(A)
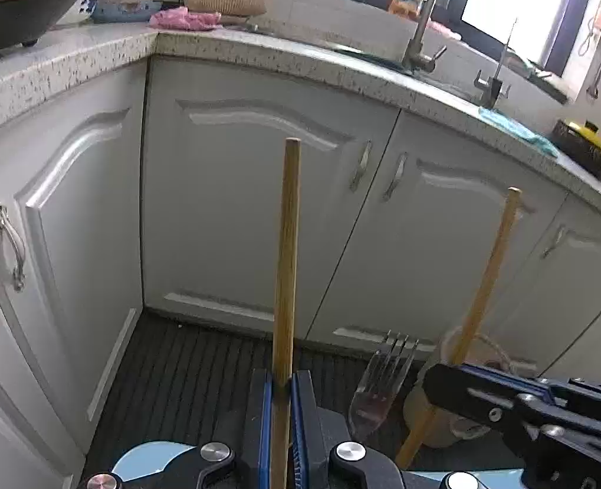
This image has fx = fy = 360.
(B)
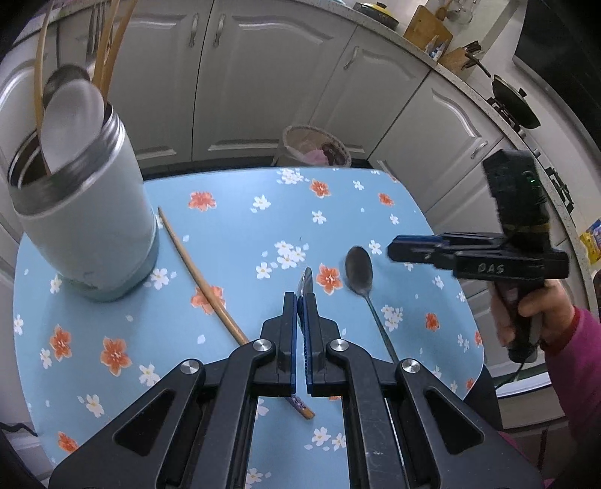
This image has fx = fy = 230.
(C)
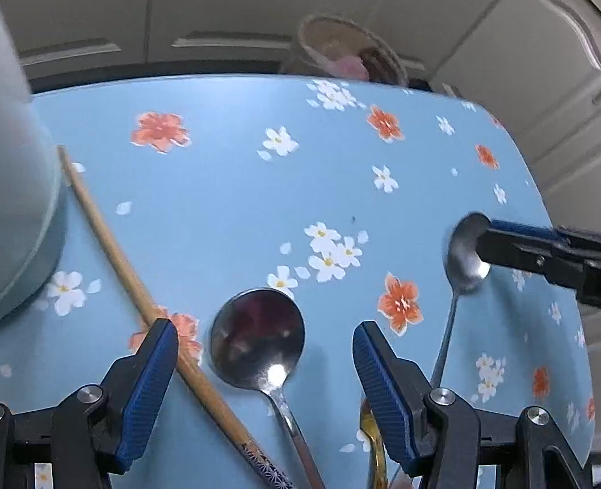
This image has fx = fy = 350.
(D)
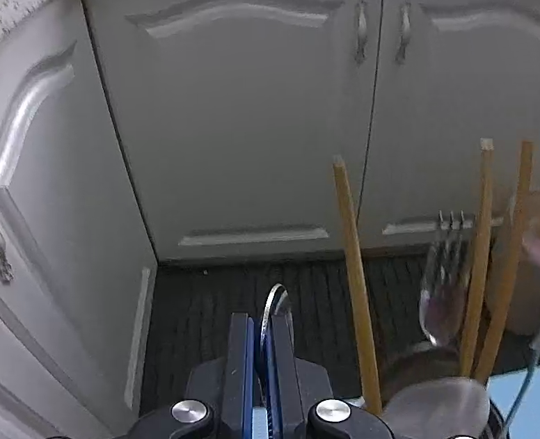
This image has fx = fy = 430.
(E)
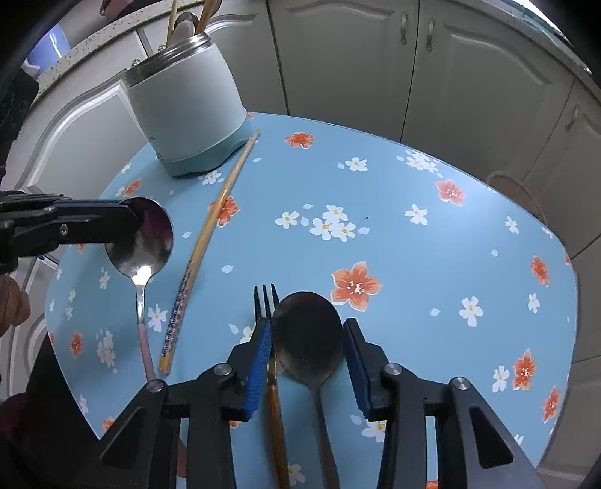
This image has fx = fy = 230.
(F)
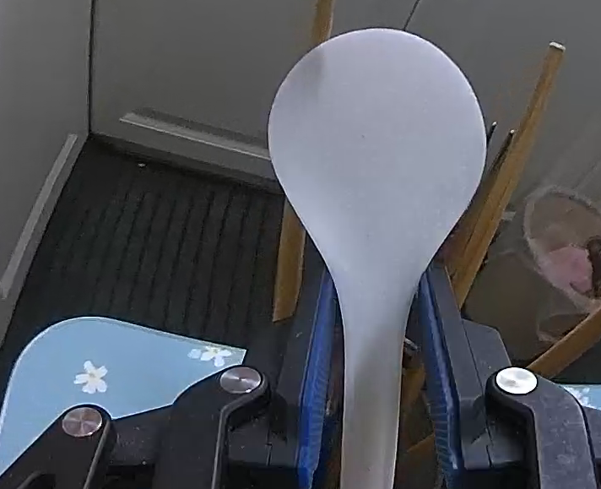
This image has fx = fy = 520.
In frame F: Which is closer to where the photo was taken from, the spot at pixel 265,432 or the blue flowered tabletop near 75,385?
spot at pixel 265,432
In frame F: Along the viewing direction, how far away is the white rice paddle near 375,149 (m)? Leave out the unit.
0.123
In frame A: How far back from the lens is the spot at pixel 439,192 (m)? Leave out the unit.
0.704
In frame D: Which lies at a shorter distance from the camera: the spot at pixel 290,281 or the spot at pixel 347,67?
spot at pixel 347,67
